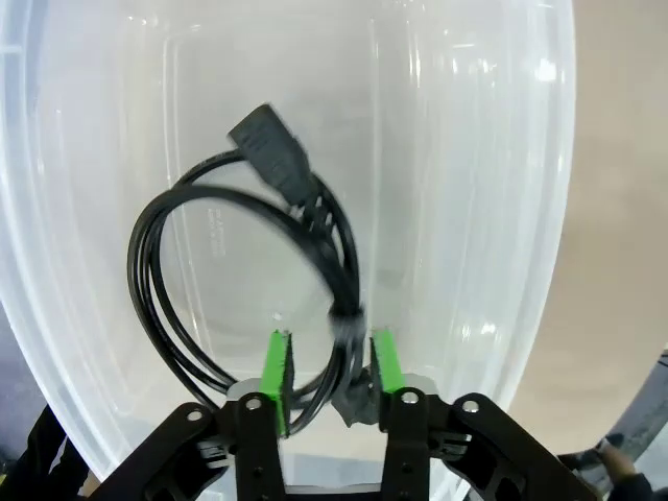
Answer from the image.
Looking through the camera, the spot at (139, 76) is about 169 mm away.
Checking the bin at pixel (501, 209) against the spot at (394, 28), the one with less depth is the spot at (394, 28).
When the spot at (392, 326) and the spot at (542, 77) are compared by camera distance, the farther is the spot at (392, 326).
Between the spot at (37, 351) and the spot at (610, 225), the one lying at greater depth is the spot at (610, 225).
